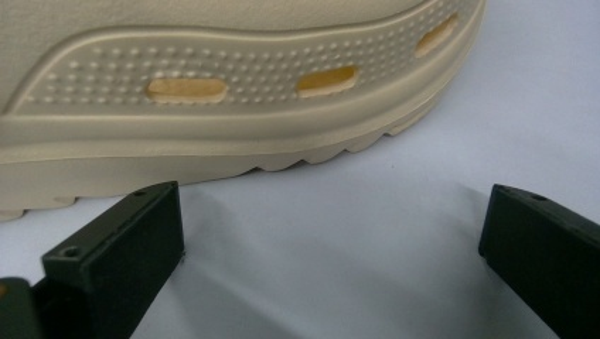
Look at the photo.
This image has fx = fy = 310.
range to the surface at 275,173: 11.7 centimetres.
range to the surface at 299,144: 9.7 centimetres.
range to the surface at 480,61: 14.0 centimetres.
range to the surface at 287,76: 7.8 centimetres.
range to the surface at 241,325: 9.4 centimetres.
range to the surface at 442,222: 10.7 centimetres.
